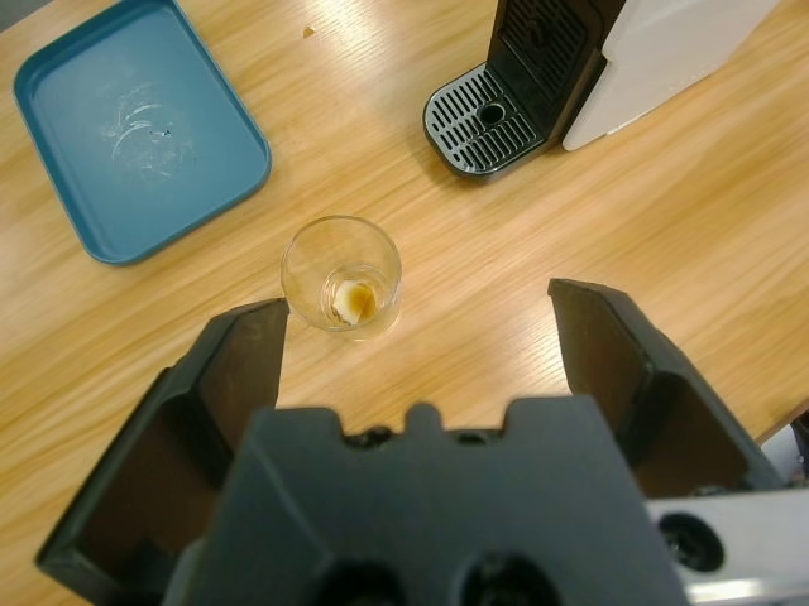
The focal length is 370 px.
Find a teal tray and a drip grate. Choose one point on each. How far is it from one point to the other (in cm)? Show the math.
Teal tray: pixel (133, 126), depth ≈ 32.2 cm
Drip grate: pixel (487, 116), depth ≈ 29.7 cm
Offset in the image plane ≈ 30.2 cm
Depth offset = 32.2 - 29.7 = 2.5 cm
Total distance = sqrt(offset in the image plane^2 + depth offset^2) = sqrt(30.2^2 + 2.5^2) = 30.3 cm
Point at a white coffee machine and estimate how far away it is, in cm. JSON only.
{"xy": [656, 51], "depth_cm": 22.8}
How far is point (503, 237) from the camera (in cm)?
30.6
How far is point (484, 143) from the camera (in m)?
0.292
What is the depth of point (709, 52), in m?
0.273
